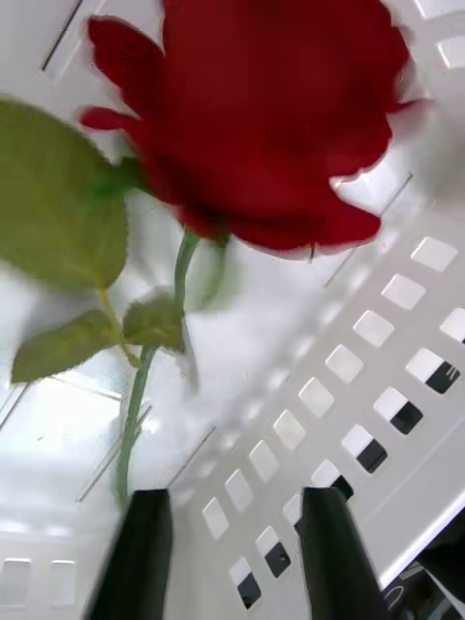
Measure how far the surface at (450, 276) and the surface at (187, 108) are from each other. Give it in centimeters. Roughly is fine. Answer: Looks like 14 centimeters.
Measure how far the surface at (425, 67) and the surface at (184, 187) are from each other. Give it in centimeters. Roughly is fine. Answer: Looks like 12 centimeters.
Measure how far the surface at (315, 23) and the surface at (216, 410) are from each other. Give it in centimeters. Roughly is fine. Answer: Looks like 19 centimeters.
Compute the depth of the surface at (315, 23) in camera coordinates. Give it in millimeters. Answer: Close to 142 millimeters.
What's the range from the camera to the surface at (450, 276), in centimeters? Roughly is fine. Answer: Somewhere near 19 centimeters.
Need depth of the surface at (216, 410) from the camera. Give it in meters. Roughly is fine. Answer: 0.22 meters.
